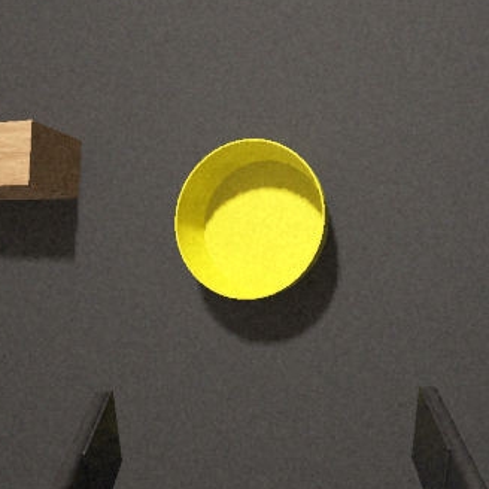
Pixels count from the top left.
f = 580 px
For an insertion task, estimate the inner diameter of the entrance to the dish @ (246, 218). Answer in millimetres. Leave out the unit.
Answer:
90
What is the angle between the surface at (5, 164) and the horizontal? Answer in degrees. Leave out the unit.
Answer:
0
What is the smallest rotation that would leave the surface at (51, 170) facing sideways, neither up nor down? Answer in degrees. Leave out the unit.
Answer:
0
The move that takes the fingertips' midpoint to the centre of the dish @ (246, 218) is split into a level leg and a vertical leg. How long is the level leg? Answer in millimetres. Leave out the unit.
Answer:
109
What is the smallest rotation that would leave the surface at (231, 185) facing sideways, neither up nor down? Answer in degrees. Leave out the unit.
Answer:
89
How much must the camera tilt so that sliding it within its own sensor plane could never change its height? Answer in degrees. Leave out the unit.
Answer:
23
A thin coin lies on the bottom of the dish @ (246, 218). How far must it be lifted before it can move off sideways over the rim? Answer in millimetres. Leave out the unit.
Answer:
26
